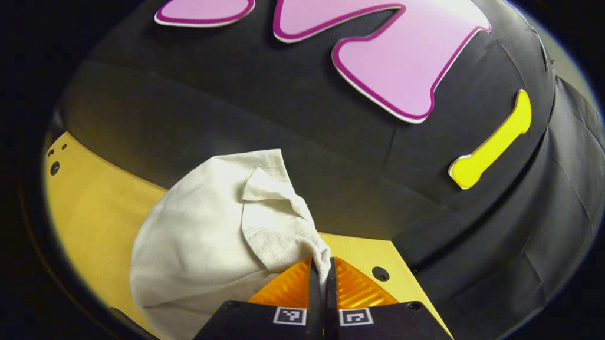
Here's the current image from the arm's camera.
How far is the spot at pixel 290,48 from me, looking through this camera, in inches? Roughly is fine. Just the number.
5
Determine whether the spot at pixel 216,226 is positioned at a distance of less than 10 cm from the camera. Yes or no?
No
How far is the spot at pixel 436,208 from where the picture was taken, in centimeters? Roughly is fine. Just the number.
35
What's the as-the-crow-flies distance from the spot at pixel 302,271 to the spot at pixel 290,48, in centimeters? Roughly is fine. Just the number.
20
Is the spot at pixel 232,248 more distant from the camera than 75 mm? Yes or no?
Yes
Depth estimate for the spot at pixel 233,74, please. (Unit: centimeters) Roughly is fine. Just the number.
15
